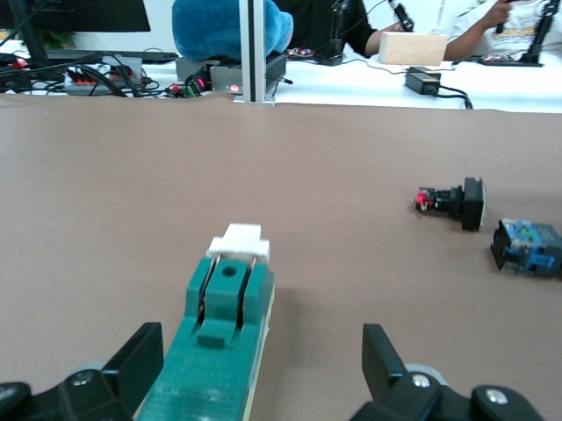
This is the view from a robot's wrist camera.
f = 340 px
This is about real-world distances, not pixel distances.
Measure how far the spot at (x=186, y=139) and the spot at (x=435, y=133) are from each other. No need to be exact.

389 mm

Can you see whether the spot at (x=437, y=367) or the spot at (x=435, y=310) is farther from the camera?

The spot at (x=435, y=310)

distance from camera to the spot at (x=111, y=169)? No need to be exact.

414 mm

camera-to-spot at (x=435, y=133) minus camera-to-spot at (x=225, y=263)? No need to be exact.

340 mm

The spot at (x=359, y=350) or the spot at (x=186, y=139), farther from camera?

The spot at (x=186, y=139)

